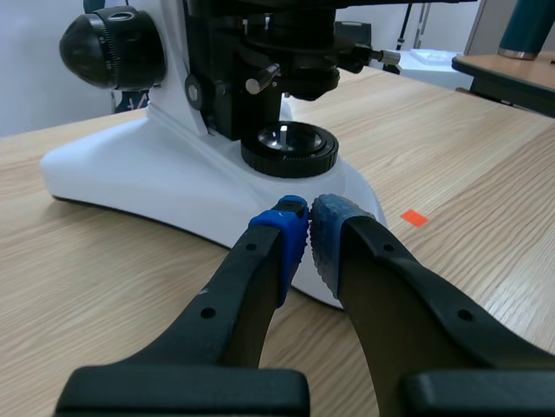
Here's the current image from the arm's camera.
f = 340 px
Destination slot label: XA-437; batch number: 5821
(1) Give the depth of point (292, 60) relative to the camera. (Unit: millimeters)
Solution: 174 mm
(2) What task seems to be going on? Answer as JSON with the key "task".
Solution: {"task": "operating or handling something at a microscope"}
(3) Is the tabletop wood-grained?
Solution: Yes, the tabletop has a wood-grain look.
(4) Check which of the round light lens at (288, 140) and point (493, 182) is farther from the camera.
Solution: point (493, 182)
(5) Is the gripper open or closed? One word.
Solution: Closed
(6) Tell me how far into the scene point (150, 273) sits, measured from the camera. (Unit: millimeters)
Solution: 240 mm
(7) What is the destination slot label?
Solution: The destination slot label is XA-437.
